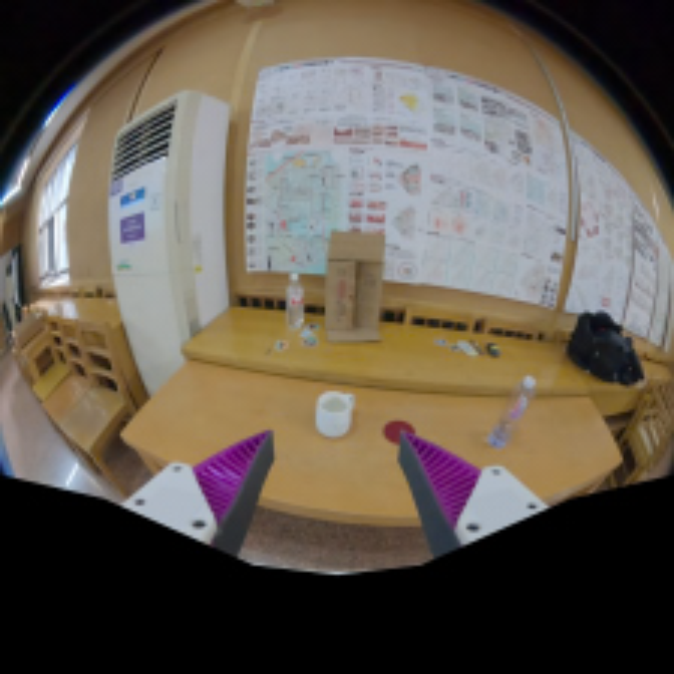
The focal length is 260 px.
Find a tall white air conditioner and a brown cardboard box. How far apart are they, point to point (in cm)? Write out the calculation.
Tall white air conditioner: pixel (166, 185), depth ≈ 69.1 cm
Brown cardboard box: pixel (353, 278), depth ≈ 98.6 cm
Gap across the image ≈ 77.2 cm
Depth gap = 98.6 - 69.1 = 29.5 cm
Straight-line distance = sqrt(gap across the image^2 + depth gap^2) = sqrt(77.2^2 + 29.5^2) = 82.6 cm
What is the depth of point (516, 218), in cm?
92.8
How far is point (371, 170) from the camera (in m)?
0.962
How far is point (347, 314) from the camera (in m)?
1.056
